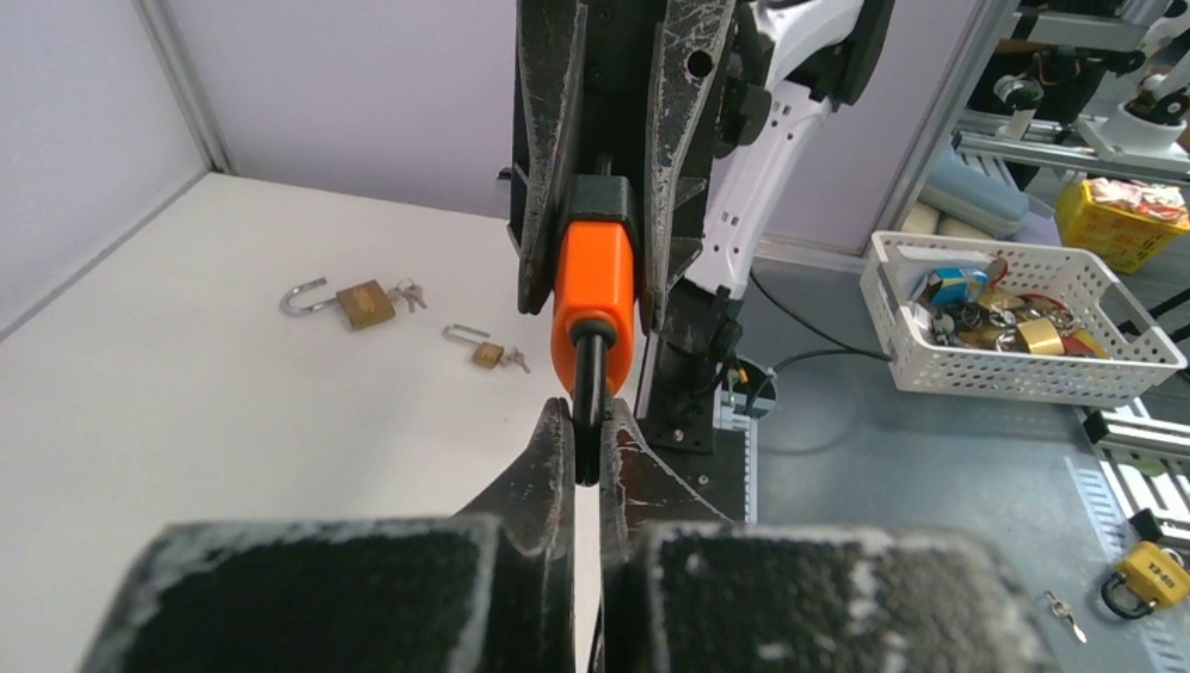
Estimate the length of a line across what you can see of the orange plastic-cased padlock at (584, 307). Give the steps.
Actual size ≈ 1.7 cm
Endpoints: (555, 307), (632, 307)
Size in pixels = 632 - 555 = 77 px
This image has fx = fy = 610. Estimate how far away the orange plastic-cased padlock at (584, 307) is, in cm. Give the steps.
Distance from the camera = focal length · actual size / size in pixels = 610 · 1.7 / 77 = 13.5 cm
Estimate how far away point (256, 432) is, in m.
0.603
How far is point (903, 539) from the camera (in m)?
0.034
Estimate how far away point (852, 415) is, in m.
0.663
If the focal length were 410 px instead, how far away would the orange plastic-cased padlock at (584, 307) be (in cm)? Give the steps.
Distance from the camera = focal length · actual size / size in pixels = 410 · 1.7 / 77 = 9.1 cm
